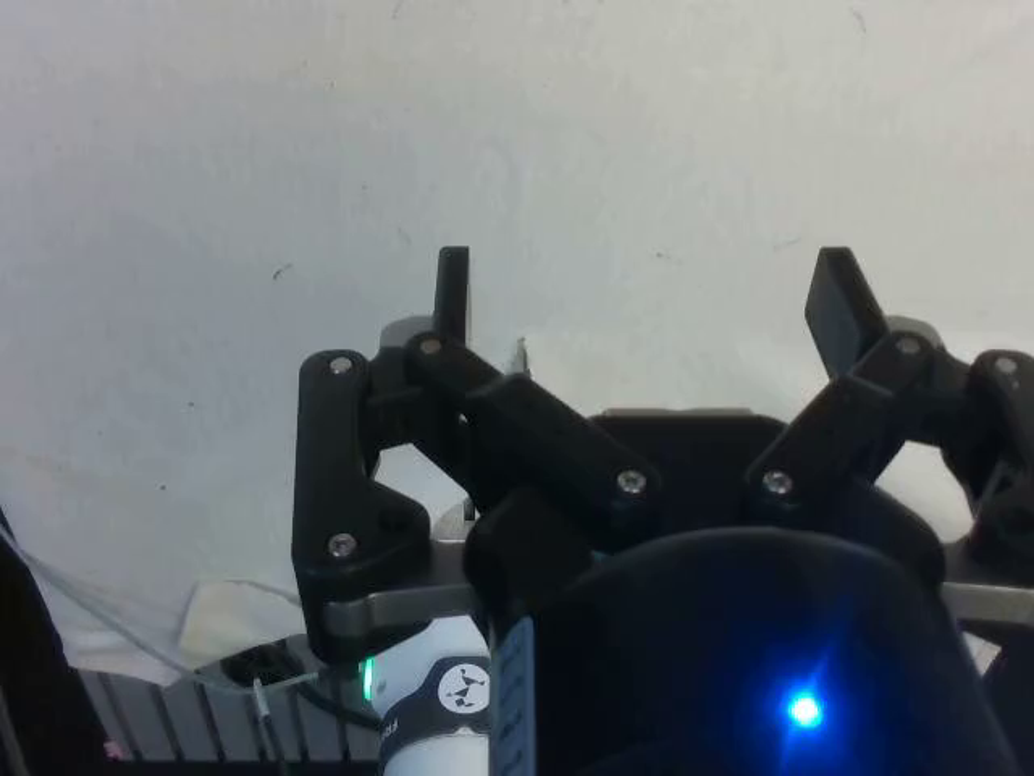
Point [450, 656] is 3.9 in above the tabletop.
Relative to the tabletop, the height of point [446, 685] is 4.7 in.
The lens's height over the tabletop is 19.6 in.
